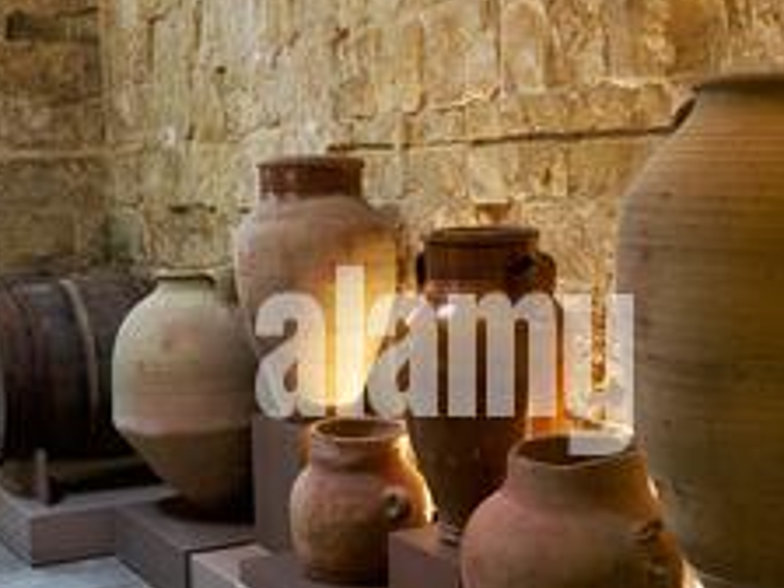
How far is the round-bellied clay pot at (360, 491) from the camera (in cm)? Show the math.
Edge pixels: (360, 417), (360, 586)
True size ≈ 35.5 cm
Apparent size = 586 - 417 = 169 px
Focal length ≈ 1270 px
Depth = focal length * true size / apparent size = 1270 * 35.5 / 169 = 266.8 cm
